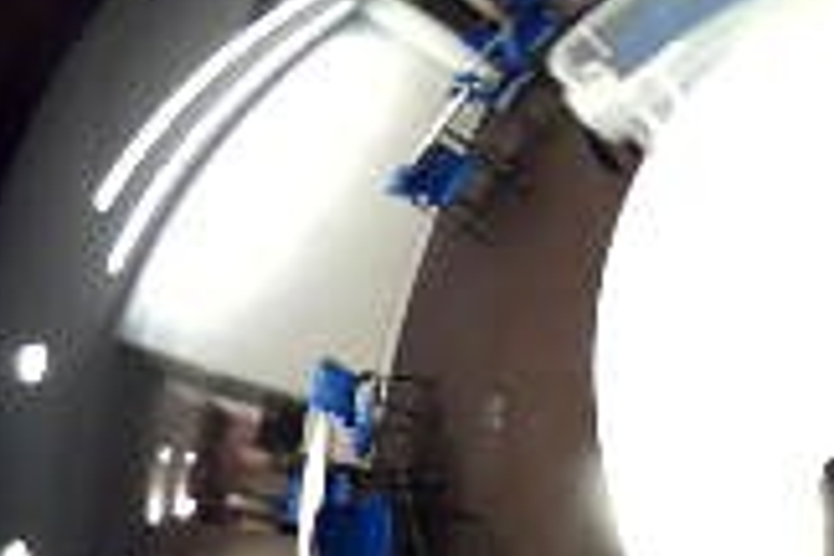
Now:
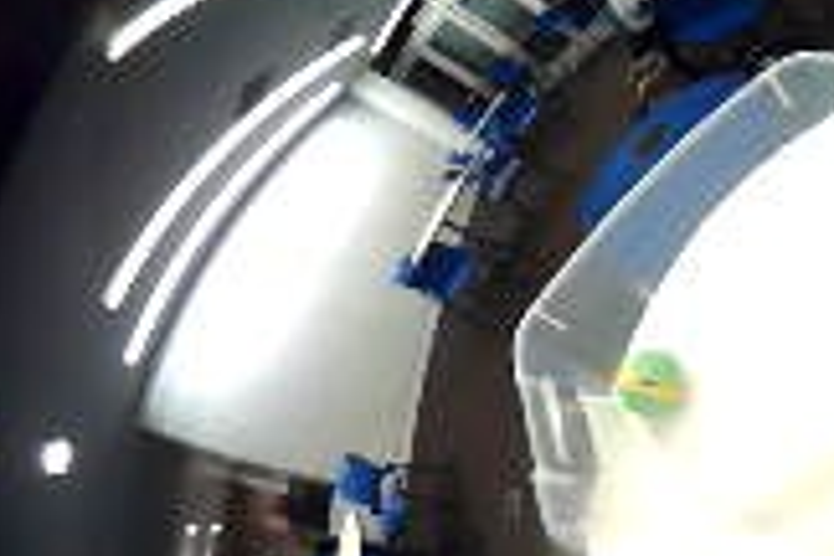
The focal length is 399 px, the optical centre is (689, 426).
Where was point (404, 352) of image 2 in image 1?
[392, 266]
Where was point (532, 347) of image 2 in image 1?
[570, 63]
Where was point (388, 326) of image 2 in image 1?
[378, 240]
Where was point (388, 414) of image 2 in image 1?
[371, 328]
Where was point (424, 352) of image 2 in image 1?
[414, 265]
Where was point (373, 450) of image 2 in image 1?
[350, 357]
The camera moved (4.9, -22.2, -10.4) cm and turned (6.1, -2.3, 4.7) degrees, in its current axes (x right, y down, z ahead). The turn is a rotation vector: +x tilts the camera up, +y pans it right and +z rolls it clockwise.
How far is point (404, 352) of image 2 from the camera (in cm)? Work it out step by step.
Same point in image 1: (392, 266)
Lens distortion: too large to triangulate
Depth ~ 372.7 cm
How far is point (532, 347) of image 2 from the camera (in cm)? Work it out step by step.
Same point in image 1: (570, 63)
Lens distortion: too large to triangulate
Depth ~ 43.6 cm
